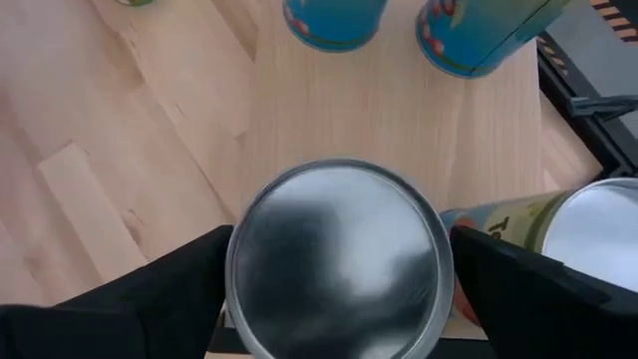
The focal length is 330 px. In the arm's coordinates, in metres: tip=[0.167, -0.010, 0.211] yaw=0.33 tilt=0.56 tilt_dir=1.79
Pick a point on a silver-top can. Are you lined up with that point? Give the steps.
Silver-top can: pixel (338, 261)
Where the gripper would land: (349, 237)
Offset right in the picture: about -0.005 m
Offset up in the picture: about -0.007 m
Picture right, in the arm's axes = (cos(yaw), sin(yaw)) = (cos(0.33), sin(0.33)) = (0.946, 0.324)
Picture up, in the arm's axes = (-sin(yaw), cos(yaw)) = (-0.324, 0.946)
Move = offset right * picture right + offset up * picture up = -0.005 * (0.946, 0.324) + (-0.007) * (-0.324, 0.946) = (-0.002, -0.008) m
Target = tip + move = (0.167, -0.010) + (-0.002, -0.008) = (0.165, -0.018) m
Distance to move = sqrt((-0.002)^2 + (-0.008)^2) = 0.008 m
Lined up (within 0.02 m)? 0.008 < 0.02, so yes
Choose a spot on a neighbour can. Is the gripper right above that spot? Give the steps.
Neighbour can: pixel (583, 234)
Where the gripper would land: (349, 237)
Offset right in the picture: about 0.074 m
Offset up in the picture: about 0.001 m
Picture right, in the arm's axes = (cos(yaw), sin(yaw)) = (cos(0.33), sin(0.33)) = (0.946, 0.324)
Picture up, in the arm's axes = (-sin(yaw), cos(yaw)) = (-0.324, 0.946)
Move = offset right * picture right + offset up * picture up = 0.074 * (0.946, 0.324) + 0.001 * (-0.324, 0.946) = (0.070, 0.025) m
Target = tip + move = (0.167, -0.010) + (0.070, 0.025) = (0.237, 0.015) m
Distance to move = sqrt(0.070^2 + 0.025^2) = 0.074 m
Lined up (within 0.02 m)? 0.074 >= 0.02, so no
